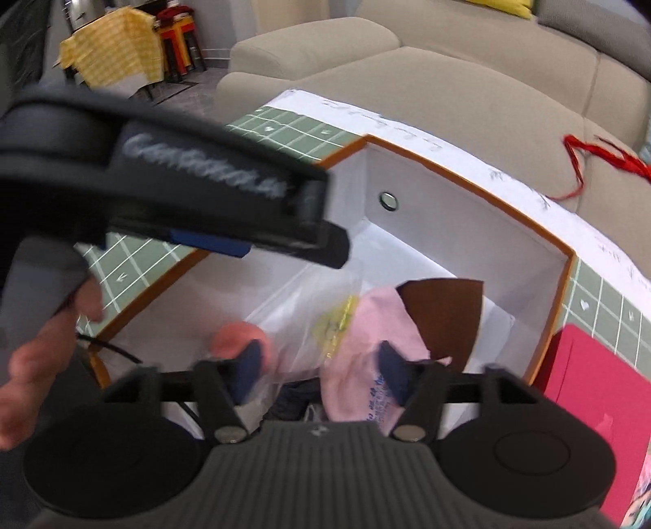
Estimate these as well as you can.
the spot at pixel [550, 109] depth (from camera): 54.6 cm
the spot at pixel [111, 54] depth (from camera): 122.0 cm
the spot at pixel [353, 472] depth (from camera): 4.9 cm
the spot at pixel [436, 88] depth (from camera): 57.9 cm
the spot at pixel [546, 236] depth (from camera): 18.2 cm
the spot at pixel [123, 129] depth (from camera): 4.2 cm
